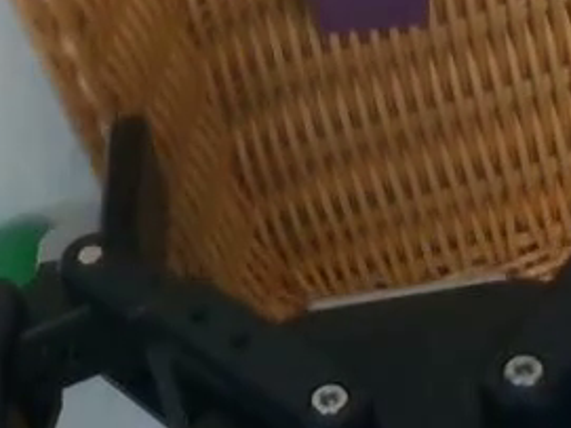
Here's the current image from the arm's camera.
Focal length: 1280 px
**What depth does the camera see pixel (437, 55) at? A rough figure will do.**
Approx. 0.37m

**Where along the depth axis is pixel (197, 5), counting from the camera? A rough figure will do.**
Approx. 0.36m

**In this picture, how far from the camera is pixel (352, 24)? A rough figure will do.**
Approx. 0.35m

